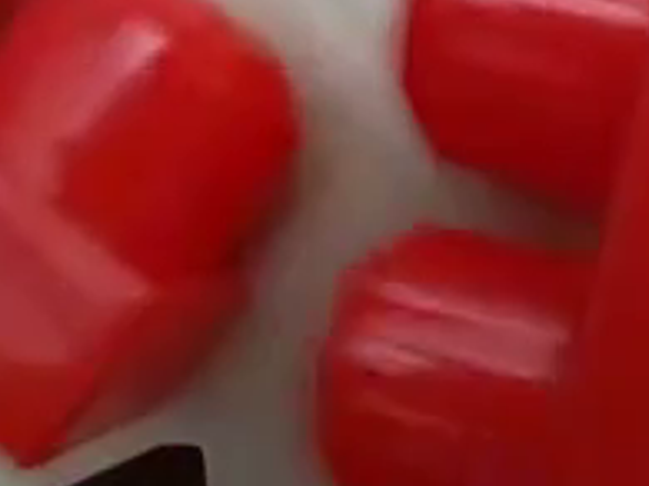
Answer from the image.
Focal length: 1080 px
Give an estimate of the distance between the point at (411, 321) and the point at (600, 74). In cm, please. The distance is about 2.5 centimetres.
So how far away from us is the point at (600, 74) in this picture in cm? That's 7.8 centimetres.
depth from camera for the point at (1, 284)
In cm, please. About 9.0 centimetres from the camera.
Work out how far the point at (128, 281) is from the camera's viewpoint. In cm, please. Maybe 9.0 centimetres.
